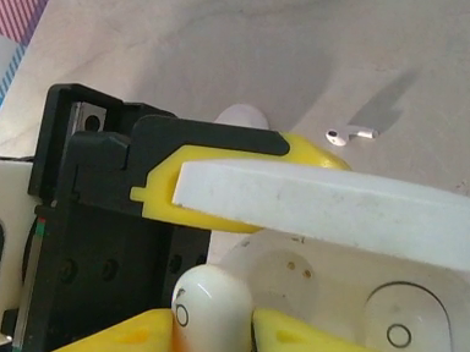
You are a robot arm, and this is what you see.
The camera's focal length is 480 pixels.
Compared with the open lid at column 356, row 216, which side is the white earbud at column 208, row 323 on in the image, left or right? left
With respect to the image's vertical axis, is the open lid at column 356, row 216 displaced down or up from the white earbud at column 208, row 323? up
